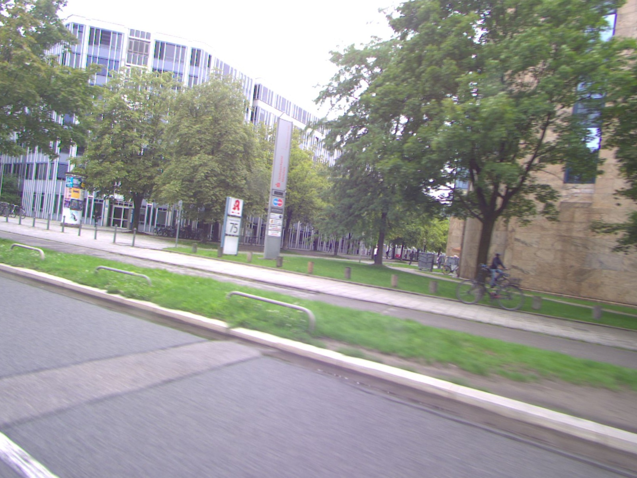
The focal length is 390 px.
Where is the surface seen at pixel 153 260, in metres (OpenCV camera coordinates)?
(-5.86, 0.73, 13.95)

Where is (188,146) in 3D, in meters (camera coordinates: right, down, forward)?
(-9.48, -6.45, 28.67)

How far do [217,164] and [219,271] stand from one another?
16.0 metres

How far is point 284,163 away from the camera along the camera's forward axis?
2139 centimetres

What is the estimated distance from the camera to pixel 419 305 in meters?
10.4

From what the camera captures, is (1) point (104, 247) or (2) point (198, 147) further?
(2) point (198, 147)

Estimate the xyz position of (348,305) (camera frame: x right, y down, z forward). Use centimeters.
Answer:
(73, 155, 941)

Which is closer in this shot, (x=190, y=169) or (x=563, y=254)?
(x=563, y=254)

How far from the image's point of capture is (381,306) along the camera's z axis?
9552mm

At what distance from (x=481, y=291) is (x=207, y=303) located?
27.2 ft

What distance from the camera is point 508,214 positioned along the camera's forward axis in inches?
631

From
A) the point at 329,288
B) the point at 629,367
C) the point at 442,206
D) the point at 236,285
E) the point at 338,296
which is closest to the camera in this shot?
the point at 629,367

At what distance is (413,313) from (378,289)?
3628mm

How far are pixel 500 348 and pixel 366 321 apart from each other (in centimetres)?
232

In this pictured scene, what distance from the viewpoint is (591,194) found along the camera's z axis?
2145 centimetres

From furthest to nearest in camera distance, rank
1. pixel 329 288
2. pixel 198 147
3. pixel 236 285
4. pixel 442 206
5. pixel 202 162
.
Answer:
pixel 198 147 > pixel 202 162 > pixel 442 206 > pixel 329 288 > pixel 236 285

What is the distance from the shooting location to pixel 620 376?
18.7 feet

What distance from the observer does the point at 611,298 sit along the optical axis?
796 inches

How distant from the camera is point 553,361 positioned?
612 cm

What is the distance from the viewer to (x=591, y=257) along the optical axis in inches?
821

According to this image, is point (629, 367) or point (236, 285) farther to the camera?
point (236, 285)

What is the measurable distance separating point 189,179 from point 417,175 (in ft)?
61.1

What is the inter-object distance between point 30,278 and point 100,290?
2189 millimetres
